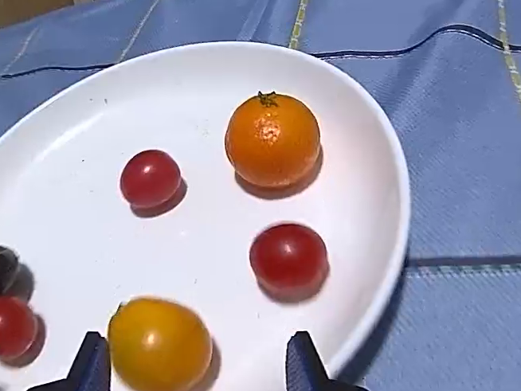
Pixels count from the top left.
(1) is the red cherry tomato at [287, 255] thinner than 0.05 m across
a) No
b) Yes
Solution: b
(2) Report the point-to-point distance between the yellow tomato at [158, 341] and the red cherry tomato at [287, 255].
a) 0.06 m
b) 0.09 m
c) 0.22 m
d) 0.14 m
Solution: a
